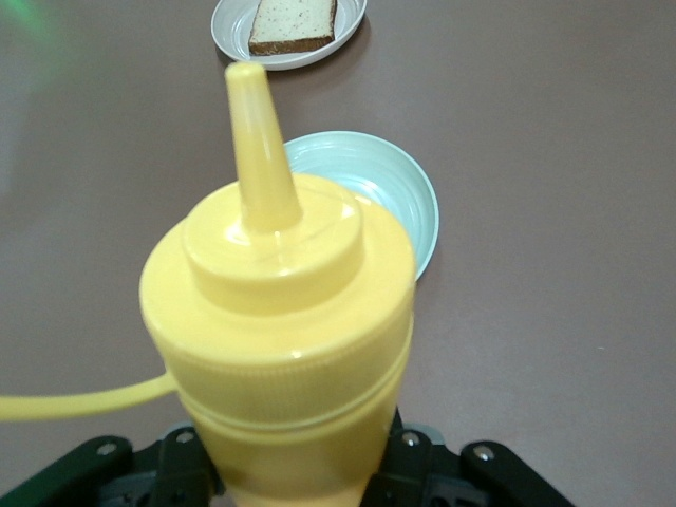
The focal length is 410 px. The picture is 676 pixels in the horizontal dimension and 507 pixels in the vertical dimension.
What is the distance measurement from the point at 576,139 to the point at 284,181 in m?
0.405

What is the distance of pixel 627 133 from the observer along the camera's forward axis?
15.08 inches

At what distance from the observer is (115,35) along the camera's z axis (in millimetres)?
583

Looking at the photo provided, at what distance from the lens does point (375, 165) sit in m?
0.396

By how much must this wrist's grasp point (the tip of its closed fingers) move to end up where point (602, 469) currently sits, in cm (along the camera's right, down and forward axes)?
(18.8, 8.5, 11.0)

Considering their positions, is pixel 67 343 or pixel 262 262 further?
pixel 67 343

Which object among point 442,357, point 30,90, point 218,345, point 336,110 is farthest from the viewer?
point 30,90

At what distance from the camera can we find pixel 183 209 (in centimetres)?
42.7

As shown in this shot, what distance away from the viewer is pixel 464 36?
0.472m

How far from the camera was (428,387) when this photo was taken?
0.314 meters

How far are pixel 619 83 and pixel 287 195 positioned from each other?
1.551 ft

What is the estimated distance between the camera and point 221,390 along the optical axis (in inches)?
2.75

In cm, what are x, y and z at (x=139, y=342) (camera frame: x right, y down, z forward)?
(-18.2, 8.0, 36.9)

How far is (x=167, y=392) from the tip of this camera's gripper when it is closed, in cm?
22.2

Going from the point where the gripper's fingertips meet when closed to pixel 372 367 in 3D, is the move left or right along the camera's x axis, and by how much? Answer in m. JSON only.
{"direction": "right", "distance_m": 0.017}

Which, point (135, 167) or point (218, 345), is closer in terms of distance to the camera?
point (218, 345)

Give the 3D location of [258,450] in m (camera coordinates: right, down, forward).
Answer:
(-0.017, 0.040, 0.084)

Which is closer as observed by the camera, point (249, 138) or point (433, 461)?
point (249, 138)

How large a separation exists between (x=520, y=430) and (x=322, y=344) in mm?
283

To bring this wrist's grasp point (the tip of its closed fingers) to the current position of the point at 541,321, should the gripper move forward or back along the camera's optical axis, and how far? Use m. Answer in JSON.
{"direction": "forward", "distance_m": 0.158}

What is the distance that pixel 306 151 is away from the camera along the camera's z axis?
0.411m

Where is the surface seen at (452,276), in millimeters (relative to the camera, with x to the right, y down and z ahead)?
(96, 18, 349)

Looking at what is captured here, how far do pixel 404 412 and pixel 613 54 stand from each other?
42.5 cm

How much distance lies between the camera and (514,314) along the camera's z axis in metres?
0.327

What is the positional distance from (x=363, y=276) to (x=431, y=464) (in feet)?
0.214

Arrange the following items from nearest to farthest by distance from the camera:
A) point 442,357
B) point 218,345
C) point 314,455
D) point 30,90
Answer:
1. point 218,345
2. point 314,455
3. point 442,357
4. point 30,90

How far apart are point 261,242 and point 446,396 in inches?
10.94
